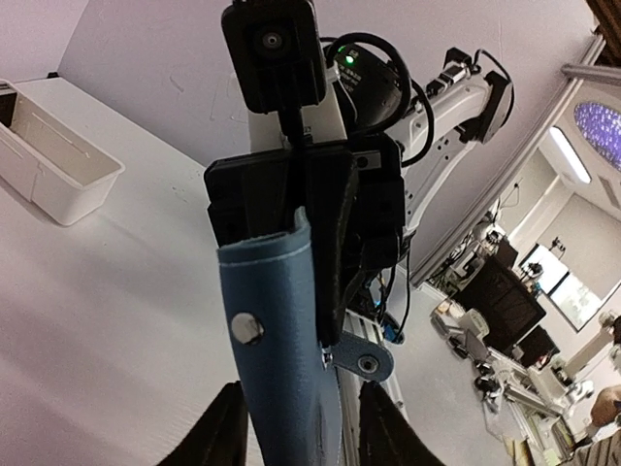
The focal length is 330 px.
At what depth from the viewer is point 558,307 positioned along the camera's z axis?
11.733ft

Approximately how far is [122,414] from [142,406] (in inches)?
0.76

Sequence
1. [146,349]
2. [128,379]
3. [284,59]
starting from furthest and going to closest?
[146,349]
[128,379]
[284,59]

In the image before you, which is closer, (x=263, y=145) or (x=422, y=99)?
(x=263, y=145)

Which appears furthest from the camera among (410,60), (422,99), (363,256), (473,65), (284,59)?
(410,60)

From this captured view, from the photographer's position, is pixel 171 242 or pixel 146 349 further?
pixel 171 242

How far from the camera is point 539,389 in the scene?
0.721 metres

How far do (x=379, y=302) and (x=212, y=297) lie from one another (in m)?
0.338

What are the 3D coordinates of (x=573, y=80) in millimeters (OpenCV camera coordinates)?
(704, -380, 596)

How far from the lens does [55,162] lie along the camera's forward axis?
353mm

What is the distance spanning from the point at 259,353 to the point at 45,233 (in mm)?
335

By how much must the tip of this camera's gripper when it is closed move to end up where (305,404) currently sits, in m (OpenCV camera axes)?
(0.001, -0.009, -0.019)

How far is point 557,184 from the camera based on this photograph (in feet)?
13.376

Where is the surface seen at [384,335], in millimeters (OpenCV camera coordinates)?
(140, 182, 527)

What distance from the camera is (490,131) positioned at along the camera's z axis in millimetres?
390

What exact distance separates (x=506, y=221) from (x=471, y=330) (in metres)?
4.298

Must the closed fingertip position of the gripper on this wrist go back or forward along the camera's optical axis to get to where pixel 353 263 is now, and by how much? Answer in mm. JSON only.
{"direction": "forward", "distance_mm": 68}

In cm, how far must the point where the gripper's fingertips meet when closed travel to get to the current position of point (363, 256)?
9.1

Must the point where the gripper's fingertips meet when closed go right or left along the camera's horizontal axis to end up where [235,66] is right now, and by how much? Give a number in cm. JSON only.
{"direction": "left", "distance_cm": 2.8}

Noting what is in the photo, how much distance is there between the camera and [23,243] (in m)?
0.249

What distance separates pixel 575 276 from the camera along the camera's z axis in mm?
3527

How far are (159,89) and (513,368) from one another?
1.137 meters

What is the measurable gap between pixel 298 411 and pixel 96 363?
0.758 feet

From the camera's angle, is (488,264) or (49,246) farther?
(488,264)

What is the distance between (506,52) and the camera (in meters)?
0.595

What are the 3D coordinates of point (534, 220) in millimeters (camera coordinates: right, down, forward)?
(3577, -98, 4246)

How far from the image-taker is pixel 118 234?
0.356m
